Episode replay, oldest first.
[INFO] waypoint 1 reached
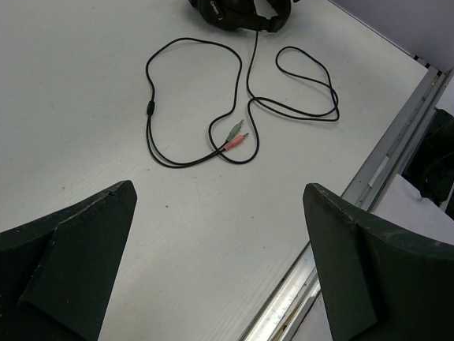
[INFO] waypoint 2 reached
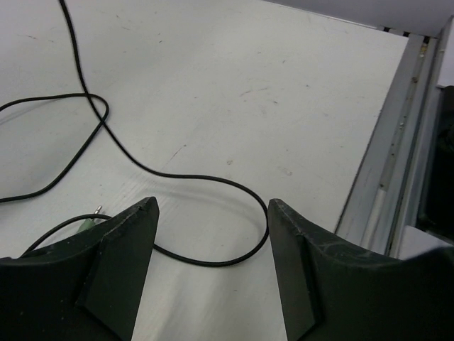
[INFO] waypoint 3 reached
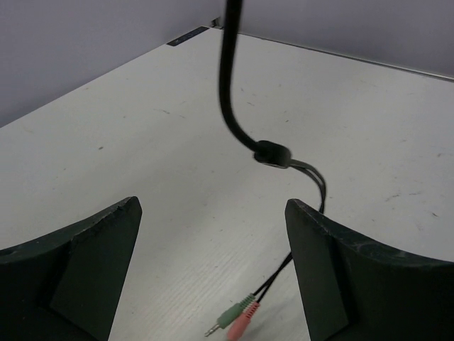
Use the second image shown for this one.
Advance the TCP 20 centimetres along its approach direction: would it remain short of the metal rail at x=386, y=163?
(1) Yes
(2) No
2
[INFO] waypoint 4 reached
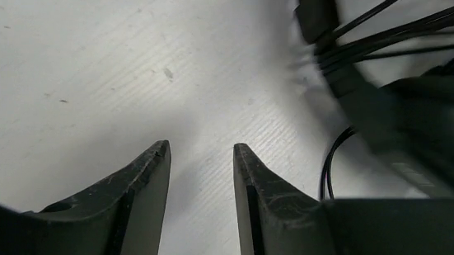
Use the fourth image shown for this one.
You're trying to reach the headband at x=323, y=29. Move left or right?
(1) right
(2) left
1
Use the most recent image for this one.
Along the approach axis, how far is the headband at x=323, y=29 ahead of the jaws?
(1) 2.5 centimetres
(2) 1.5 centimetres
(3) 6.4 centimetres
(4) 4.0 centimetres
3
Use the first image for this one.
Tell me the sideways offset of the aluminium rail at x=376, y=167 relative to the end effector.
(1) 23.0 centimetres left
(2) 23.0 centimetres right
2
